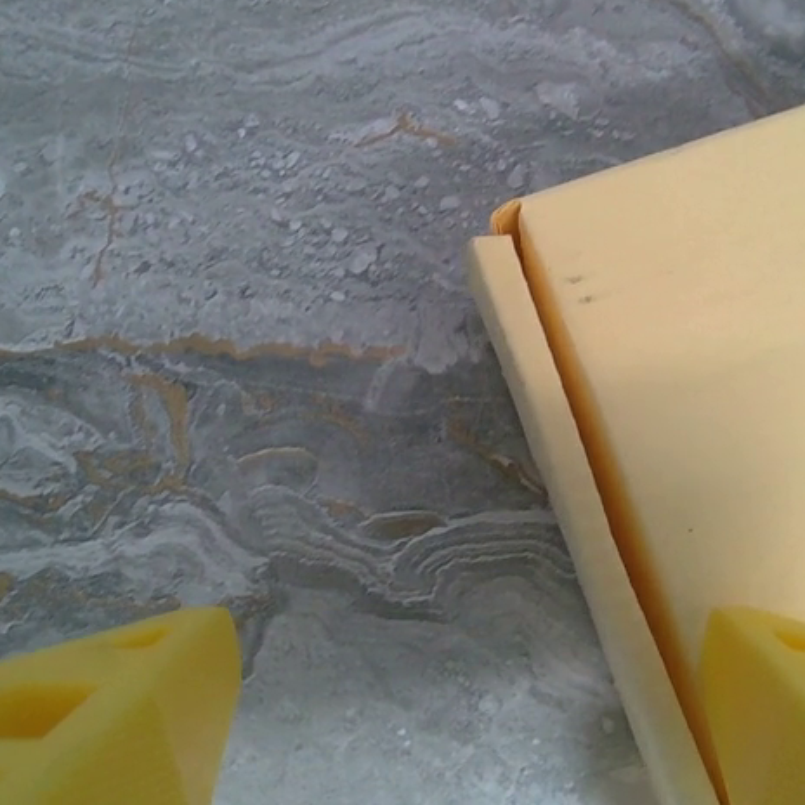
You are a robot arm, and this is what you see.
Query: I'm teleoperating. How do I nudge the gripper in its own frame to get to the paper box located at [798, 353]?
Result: 5.2 centimetres right, 3.1 centimetres up and 3.1 centimetres forward
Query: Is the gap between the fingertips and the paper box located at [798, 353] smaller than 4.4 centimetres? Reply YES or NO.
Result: NO
